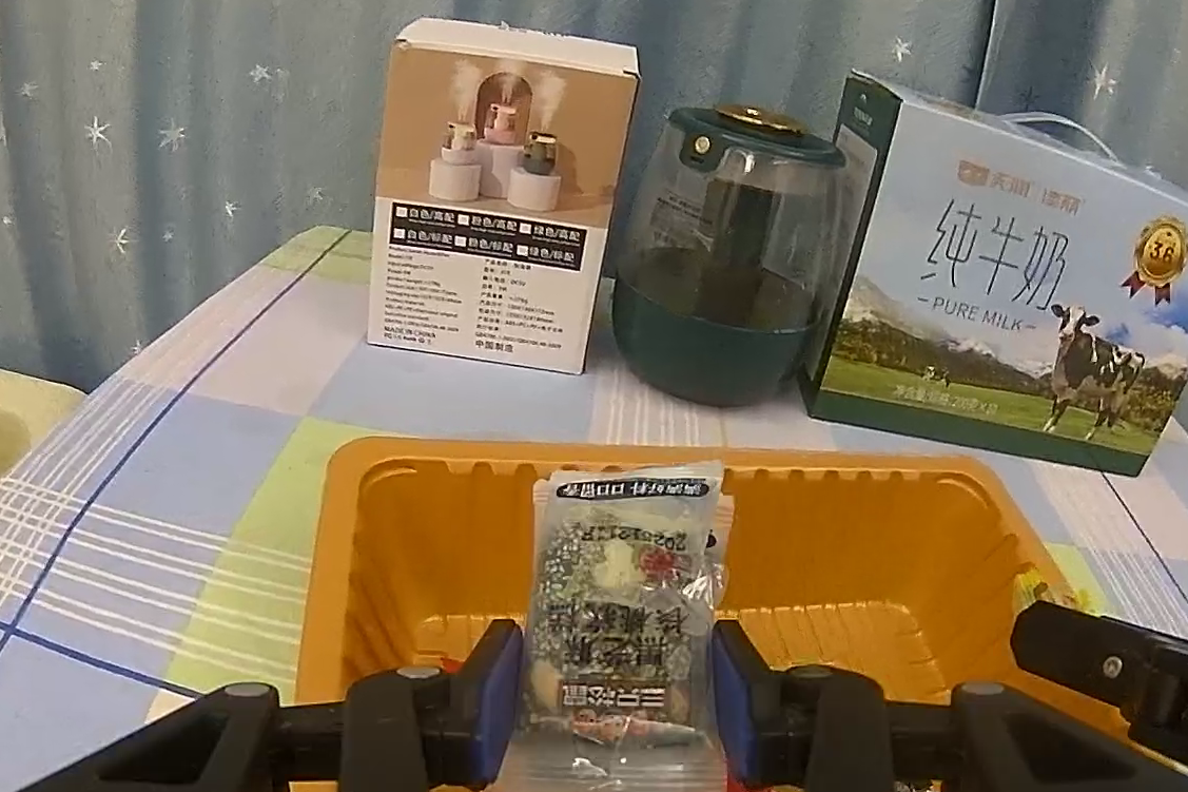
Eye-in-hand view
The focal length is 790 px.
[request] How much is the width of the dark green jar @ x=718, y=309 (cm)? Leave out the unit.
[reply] 11.2
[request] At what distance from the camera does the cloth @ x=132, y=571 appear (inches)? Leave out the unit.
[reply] 11.1
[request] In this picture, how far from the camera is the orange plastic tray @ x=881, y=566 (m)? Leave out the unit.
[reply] 0.331
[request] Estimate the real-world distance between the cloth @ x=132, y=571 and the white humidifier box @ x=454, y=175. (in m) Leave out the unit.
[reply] 0.262
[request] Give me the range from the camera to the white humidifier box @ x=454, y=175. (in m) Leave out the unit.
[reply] 0.406
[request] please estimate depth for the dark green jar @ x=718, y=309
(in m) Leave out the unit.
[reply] 0.427
